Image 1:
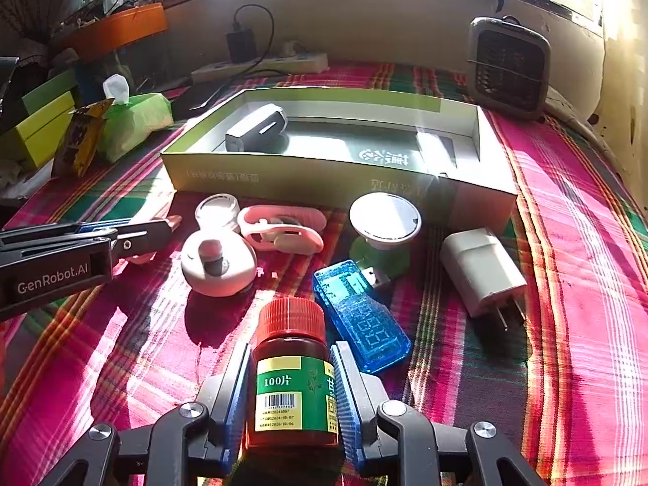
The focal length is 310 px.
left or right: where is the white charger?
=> right
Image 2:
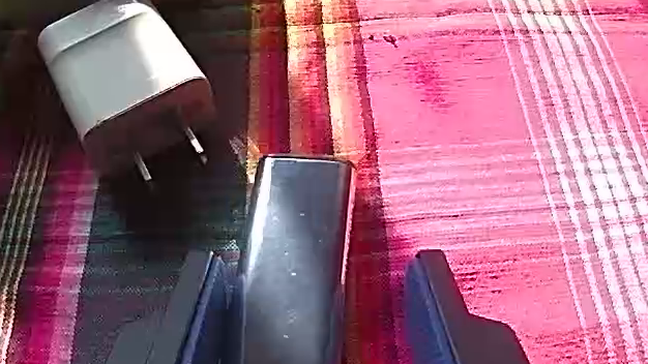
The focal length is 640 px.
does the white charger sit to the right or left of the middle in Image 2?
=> left
